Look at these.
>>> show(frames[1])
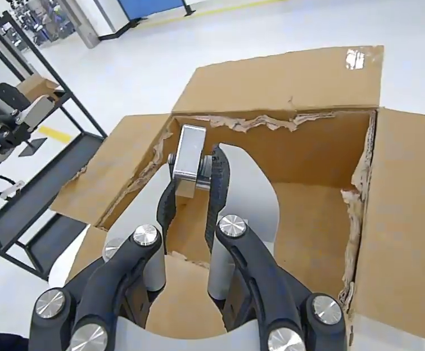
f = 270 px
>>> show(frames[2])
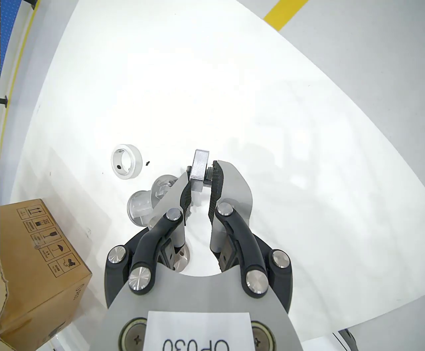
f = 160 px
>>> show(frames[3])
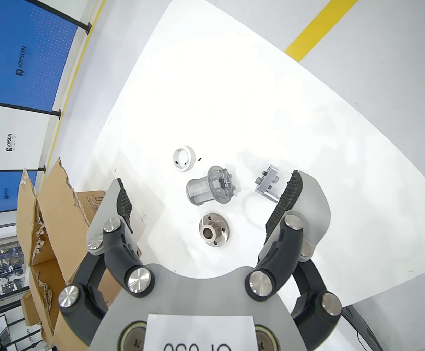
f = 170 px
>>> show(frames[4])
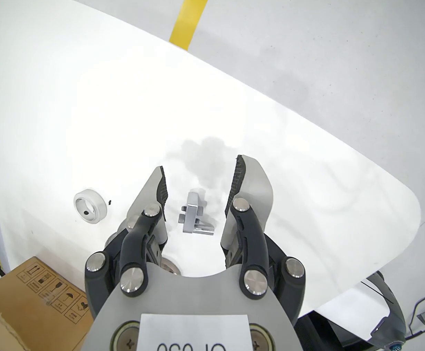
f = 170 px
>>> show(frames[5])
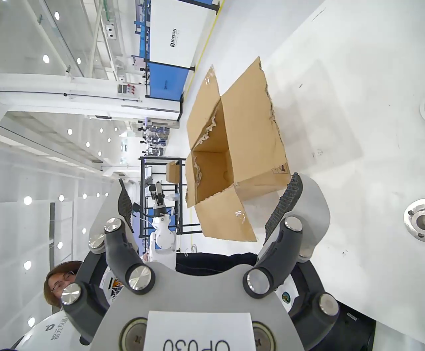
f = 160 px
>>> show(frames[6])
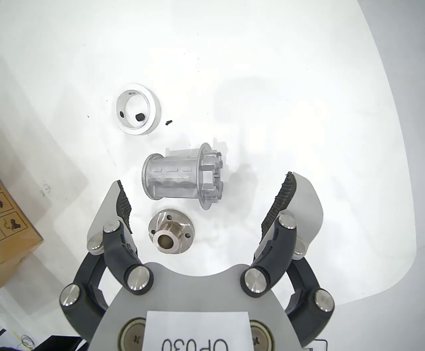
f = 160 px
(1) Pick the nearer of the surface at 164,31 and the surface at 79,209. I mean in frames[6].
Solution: the surface at 164,31
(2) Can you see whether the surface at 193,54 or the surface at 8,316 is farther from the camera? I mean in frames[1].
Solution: the surface at 193,54
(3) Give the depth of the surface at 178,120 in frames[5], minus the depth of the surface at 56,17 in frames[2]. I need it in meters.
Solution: 3.97 metres
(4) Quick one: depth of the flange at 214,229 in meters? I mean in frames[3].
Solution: 0.27 metres
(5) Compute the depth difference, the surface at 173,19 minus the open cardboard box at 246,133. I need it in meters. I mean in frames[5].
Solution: 2.28 metres
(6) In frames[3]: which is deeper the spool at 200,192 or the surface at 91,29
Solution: the surface at 91,29
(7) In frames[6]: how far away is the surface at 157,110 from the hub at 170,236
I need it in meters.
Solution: 0.13 metres
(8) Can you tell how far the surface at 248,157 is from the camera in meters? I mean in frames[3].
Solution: 0.26 metres
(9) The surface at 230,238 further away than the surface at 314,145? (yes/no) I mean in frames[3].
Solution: yes
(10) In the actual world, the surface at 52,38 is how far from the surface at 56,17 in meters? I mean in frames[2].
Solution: 0.21 metres
